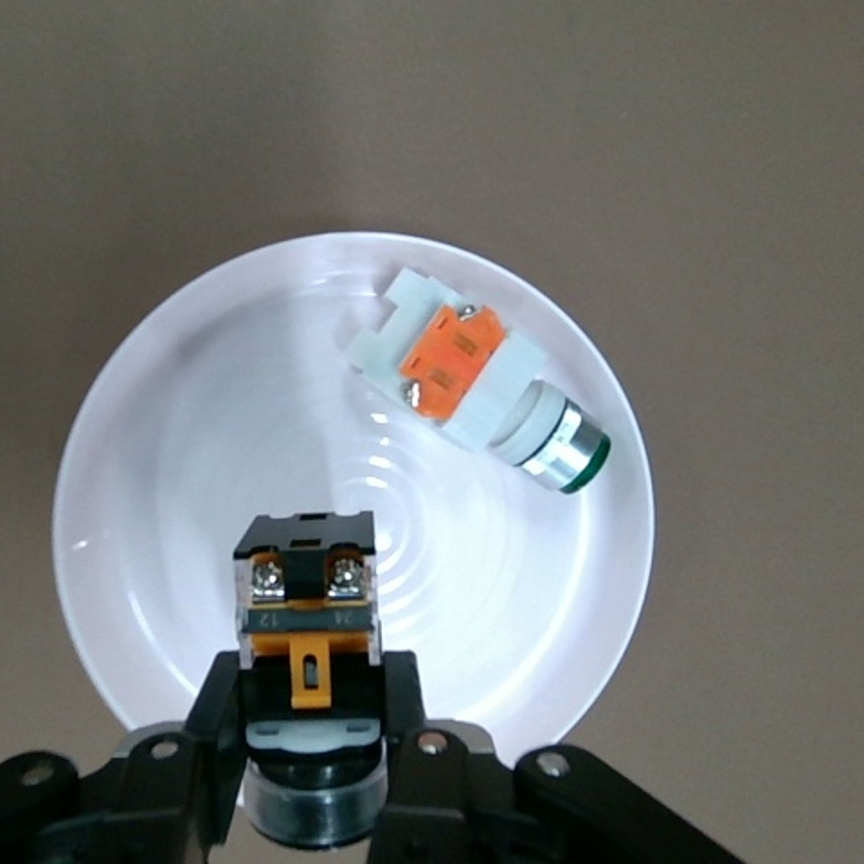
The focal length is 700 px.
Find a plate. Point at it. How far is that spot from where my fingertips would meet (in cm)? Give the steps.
Where the fingertips would meet: at (314, 688), depth ~ 16.4 cm
Plate: at (231, 413), depth ~ 21.7 cm
Forward = object depth - fingertip depth = 21.7 - 16.4 = 5.3 cm
Right of the fingertips ~ -2.9 cm
Down from the fingertips ~ -6.7 cm
Straight-line distance = sqrt(forward**2 + right**2 + down**2) = sqrt(5.3**2 + (-2.9)**2 + (-6.7)**2) = 9.0 cm
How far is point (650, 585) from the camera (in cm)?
24.0
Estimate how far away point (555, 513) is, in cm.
22.6
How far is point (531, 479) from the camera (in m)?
0.225
